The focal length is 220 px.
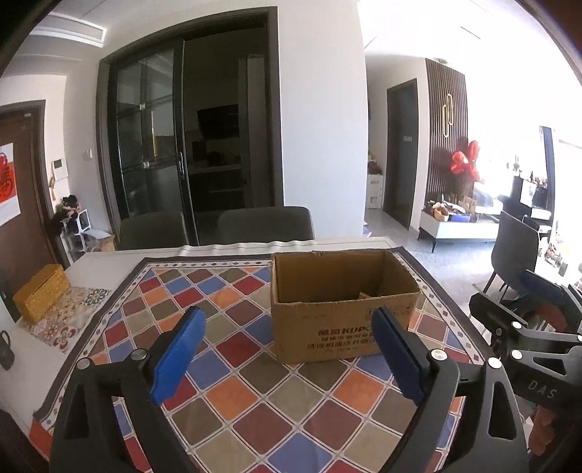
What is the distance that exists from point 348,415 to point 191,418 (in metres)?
0.24

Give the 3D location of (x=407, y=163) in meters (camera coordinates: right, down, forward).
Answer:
(1.696, -1.202, 2.710)

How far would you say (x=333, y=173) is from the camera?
1.45 metres

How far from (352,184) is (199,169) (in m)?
2.68

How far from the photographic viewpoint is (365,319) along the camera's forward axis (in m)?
0.31

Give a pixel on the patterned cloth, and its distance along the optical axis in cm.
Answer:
(226,393), 30.2 cm

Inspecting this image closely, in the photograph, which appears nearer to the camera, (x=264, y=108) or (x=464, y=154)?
(x=264, y=108)

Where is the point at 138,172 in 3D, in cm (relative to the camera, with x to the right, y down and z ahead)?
(-124.6, -61.9, 147.4)

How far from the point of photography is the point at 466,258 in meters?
1.99

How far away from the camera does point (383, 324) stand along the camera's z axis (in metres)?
0.10

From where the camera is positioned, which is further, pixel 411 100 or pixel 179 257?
pixel 411 100

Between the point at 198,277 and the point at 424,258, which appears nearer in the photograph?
the point at 198,277

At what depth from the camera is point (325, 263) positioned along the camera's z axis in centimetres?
42.8

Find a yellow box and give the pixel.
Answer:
(42, 297)

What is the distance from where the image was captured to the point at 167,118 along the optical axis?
1305 mm

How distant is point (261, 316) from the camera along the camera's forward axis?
0.48m

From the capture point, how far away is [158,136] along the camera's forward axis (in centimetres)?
136.4

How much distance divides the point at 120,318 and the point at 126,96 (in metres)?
1.82

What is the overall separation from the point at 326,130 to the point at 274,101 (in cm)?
39.0
